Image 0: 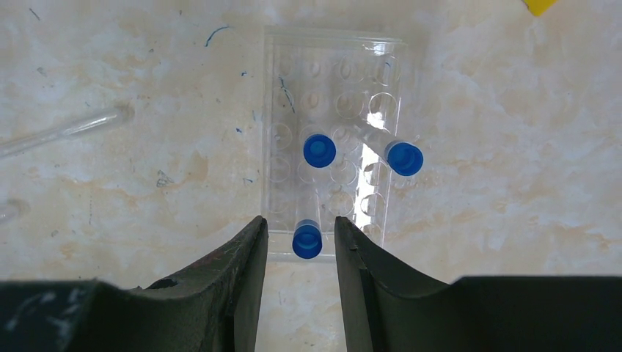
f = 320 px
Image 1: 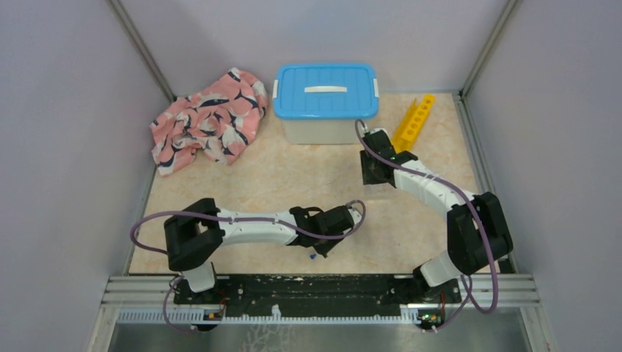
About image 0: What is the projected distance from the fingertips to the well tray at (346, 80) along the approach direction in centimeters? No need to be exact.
10 cm more.
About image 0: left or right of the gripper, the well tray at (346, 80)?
That's right.
